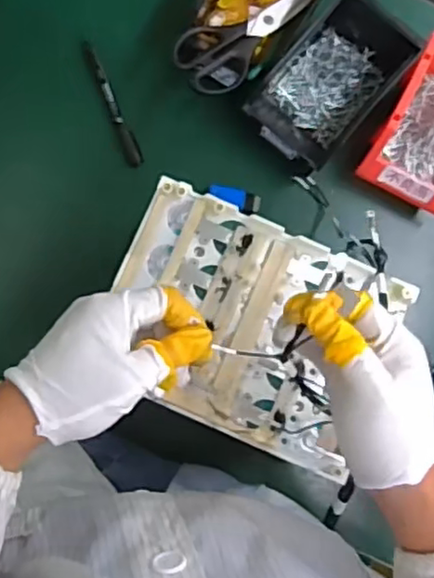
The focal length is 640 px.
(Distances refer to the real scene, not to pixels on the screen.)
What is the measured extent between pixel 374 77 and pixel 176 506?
0.55 metres

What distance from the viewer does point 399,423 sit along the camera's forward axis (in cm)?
37.4

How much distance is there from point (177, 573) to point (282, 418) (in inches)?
8.16

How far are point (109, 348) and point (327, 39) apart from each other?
0.53 metres

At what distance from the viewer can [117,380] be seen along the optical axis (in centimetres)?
36.8

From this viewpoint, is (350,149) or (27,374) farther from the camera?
(350,149)

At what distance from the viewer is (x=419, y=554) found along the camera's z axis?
40.1cm

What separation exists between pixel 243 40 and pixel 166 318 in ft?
1.38

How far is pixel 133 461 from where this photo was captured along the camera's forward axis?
60.4cm

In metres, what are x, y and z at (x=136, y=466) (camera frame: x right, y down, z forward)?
(-0.077, 0.168, 0.600)

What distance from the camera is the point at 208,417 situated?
0.53m

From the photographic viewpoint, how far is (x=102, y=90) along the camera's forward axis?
2.327 ft

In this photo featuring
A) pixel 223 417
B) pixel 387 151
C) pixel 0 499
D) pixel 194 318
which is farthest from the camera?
pixel 387 151

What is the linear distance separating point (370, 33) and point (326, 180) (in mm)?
176

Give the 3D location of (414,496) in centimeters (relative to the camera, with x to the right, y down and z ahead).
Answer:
(11.6, 12.4, 39.3)

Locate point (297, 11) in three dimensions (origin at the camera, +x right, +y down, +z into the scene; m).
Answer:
(0.087, -0.304, 0.728)

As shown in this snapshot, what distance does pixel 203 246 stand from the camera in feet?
1.81

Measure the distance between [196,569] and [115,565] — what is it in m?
0.05

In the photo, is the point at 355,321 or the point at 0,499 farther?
the point at 355,321

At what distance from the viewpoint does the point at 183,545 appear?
38.1cm

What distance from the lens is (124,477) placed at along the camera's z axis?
1.903 feet

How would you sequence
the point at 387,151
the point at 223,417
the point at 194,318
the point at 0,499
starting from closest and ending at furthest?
the point at 0,499
the point at 194,318
the point at 223,417
the point at 387,151

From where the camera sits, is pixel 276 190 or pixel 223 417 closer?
pixel 223 417
